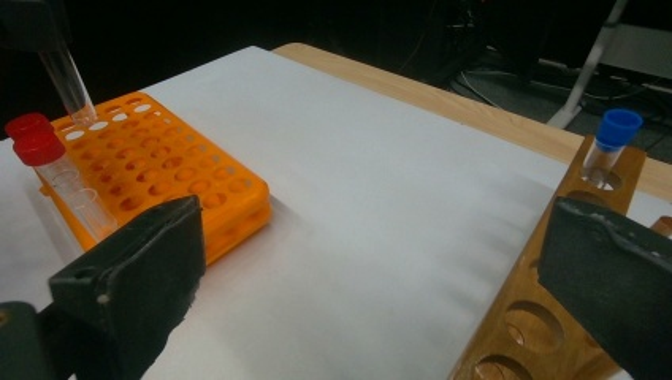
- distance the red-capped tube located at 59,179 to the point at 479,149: 14.1 inches.
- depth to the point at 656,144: 53.7 inches.
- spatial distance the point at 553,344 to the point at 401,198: 7.5 inches.
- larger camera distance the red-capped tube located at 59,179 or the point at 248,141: The point at 248,141.
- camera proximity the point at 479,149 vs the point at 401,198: The point at 401,198.
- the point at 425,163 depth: 14.0 inches.
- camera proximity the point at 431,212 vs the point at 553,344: The point at 553,344.
